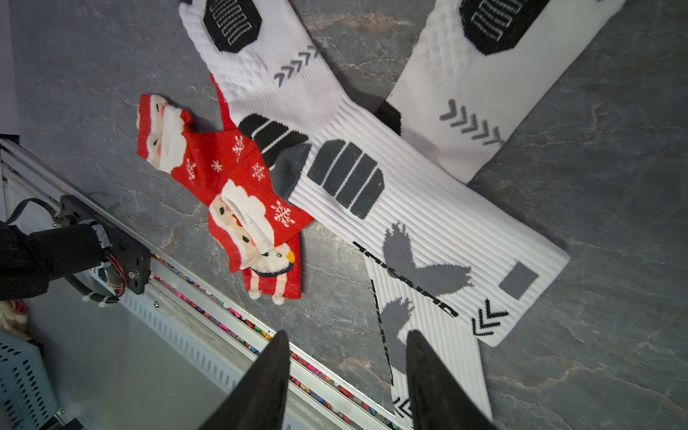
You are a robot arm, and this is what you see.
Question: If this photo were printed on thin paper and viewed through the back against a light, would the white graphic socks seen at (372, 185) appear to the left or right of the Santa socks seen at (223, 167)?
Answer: Left

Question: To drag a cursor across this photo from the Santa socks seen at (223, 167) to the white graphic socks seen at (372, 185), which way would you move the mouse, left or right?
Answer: Right

